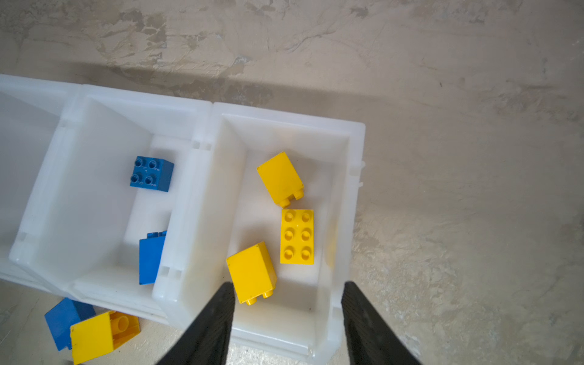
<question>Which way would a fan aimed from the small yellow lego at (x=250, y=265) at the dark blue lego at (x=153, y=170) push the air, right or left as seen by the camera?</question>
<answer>left</answer>
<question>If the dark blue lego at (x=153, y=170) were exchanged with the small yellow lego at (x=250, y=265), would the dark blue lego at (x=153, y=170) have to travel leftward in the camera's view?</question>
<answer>no</answer>
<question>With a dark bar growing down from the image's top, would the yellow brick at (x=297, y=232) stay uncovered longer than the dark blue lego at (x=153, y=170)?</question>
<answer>yes</answer>
